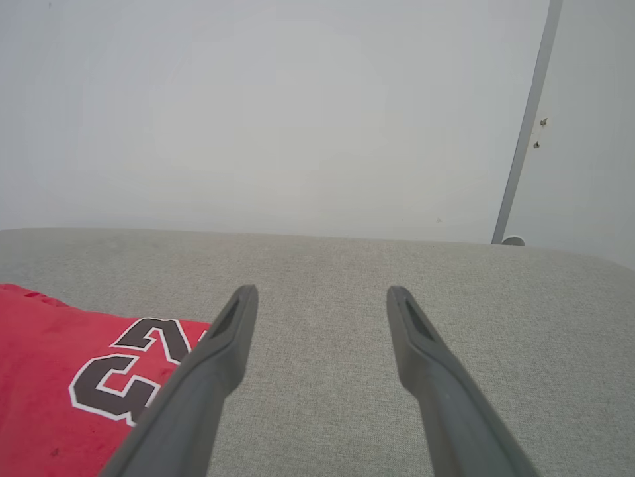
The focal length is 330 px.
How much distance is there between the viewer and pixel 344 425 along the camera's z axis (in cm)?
22.2

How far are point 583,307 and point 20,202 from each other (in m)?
1.06

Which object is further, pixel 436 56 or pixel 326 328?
pixel 436 56

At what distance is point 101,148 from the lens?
0.63m

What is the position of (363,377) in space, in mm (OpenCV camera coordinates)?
(35, 107, 251)

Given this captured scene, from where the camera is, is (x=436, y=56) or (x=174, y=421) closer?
(x=174, y=421)

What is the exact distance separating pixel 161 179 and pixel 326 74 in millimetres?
382

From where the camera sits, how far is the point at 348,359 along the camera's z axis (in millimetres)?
266

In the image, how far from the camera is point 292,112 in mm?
546

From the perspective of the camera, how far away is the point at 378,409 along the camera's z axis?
23.0cm

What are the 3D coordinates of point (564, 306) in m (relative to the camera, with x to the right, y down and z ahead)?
(0.240, 0.066, 0.313)

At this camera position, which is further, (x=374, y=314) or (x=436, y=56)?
(x=436, y=56)

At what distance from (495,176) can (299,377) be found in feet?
1.58

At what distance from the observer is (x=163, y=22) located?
0.50m

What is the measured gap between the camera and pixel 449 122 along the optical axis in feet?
1.70

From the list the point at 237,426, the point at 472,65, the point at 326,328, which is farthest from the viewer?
the point at 472,65

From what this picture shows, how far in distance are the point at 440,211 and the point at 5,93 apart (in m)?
0.86

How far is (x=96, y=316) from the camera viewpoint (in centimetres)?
28.0

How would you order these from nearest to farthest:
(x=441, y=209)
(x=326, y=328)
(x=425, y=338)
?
(x=425, y=338) < (x=326, y=328) < (x=441, y=209)

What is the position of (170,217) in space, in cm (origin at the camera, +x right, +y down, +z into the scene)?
(-31.3, -4.4, 69.1)

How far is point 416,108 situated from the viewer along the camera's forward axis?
20.29 inches

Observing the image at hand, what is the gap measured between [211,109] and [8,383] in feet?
1.57

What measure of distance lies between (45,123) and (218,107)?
37.2 cm
